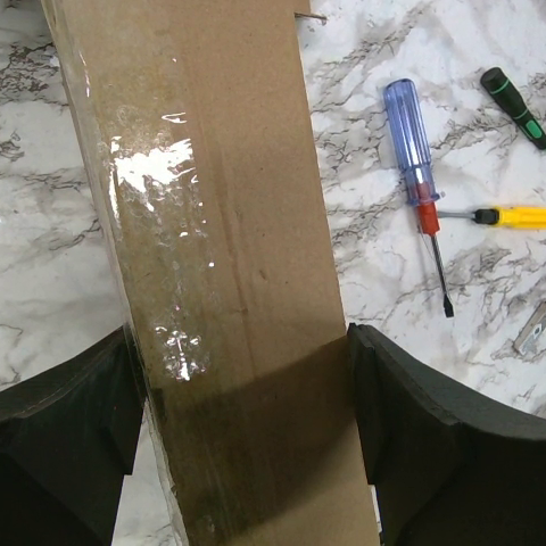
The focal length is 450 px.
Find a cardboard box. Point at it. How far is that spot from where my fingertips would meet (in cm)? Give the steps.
Where the fingertips would meet: at (250, 335), depth ≈ 14.9 cm
Cardboard box: at (188, 90), depth ≈ 11.2 cm
Forward = object depth − fingertip depth = 11.2 − 14.9 = -3.7 cm
Right of the fingertips ≈ -1.4 cm
Down from the fingertips ≈ -6.6 cm
Distance = √(forward² + right² + down²) = √((-3.7)² + (-1.4)² + (-6.6)²) = 7.7 cm
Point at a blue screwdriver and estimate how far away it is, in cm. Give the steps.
Pixel: (399, 96)
Opposite edges: (396, 80), (450, 317)
Span in the image = √((450 − 396)² + (317 − 80)²) = 243 px
True span ≈ 19.4 cm
Distance = focal length × true span / span in the image = 450 × 19.4 / 243 = 35.9 cm
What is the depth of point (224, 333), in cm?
12.0
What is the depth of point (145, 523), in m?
0.304
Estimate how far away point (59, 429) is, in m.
0.080
